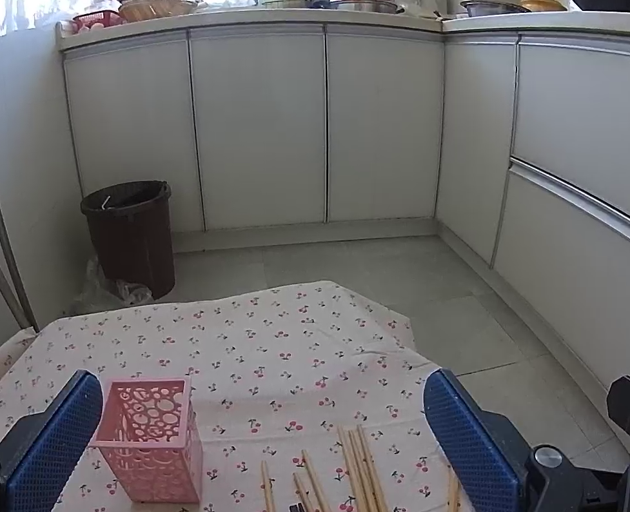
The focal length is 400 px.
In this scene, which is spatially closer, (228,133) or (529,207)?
(529,207)

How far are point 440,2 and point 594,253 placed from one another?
1.309 m

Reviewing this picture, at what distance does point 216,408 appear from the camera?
0.406m

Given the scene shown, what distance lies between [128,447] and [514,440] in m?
0.269

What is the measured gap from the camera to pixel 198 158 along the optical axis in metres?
1.169

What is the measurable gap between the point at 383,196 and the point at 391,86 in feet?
1.245

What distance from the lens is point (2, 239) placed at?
0.562m

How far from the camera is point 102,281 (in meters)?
0.986

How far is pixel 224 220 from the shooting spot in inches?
50.57

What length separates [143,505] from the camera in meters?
0.288

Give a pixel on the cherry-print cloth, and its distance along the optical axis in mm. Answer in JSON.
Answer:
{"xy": [240, 353], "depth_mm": 488}

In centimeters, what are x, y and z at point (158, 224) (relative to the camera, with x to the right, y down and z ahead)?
(-41.4, -8.7, 100.2)

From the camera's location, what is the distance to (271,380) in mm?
445

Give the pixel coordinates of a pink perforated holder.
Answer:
[151, 442]

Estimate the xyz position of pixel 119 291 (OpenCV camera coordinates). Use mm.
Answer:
(-513, 92, 957)

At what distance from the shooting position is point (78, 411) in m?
0.086

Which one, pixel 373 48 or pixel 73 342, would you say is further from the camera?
pixel 373 48

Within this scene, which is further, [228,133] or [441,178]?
[441,178]

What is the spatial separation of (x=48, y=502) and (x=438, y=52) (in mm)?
1390

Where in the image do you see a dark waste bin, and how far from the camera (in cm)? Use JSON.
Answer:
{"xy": [131, 237], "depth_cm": 94.9}
